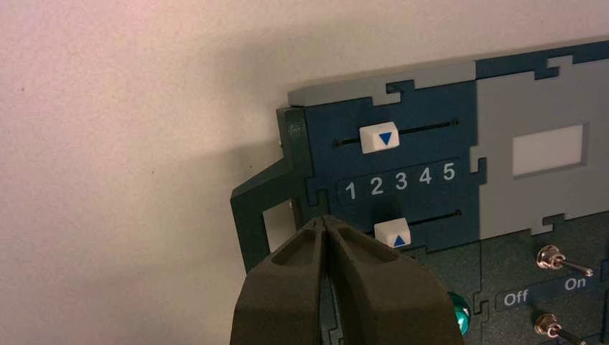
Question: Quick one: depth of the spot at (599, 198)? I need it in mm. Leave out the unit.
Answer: 205

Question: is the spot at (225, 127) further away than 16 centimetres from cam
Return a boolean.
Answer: true

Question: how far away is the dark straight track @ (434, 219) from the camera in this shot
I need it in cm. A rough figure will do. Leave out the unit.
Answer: 19

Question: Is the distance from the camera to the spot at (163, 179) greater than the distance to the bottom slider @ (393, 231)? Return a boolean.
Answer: true

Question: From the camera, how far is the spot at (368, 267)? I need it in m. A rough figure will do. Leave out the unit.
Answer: 0.09

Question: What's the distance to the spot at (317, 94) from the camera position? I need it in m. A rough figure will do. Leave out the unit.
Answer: 0.16

